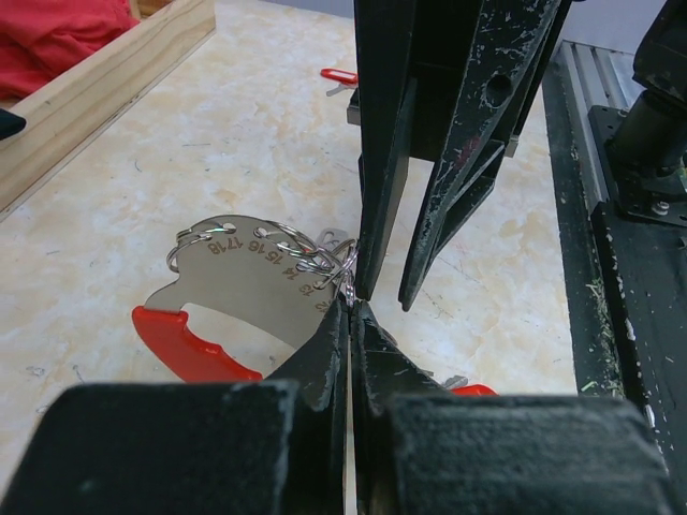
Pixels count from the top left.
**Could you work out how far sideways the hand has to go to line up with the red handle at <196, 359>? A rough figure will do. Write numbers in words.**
Left: six centimetres.

